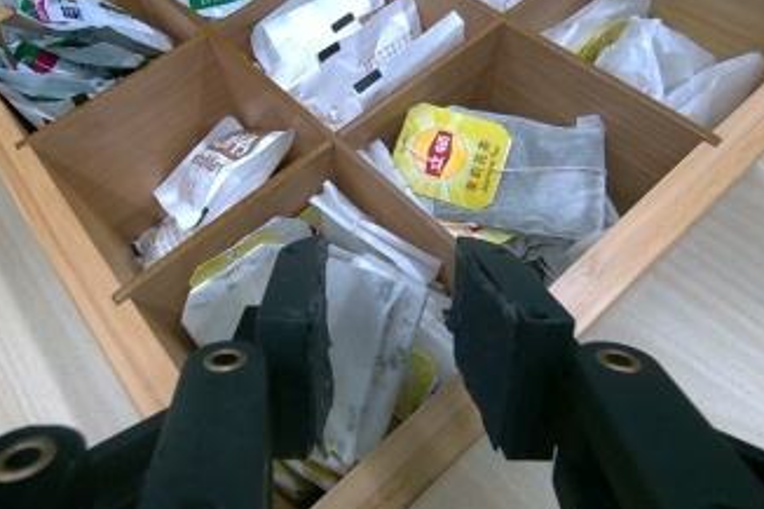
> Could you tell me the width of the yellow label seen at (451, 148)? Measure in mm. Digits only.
31
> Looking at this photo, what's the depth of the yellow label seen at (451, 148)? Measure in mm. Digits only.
151
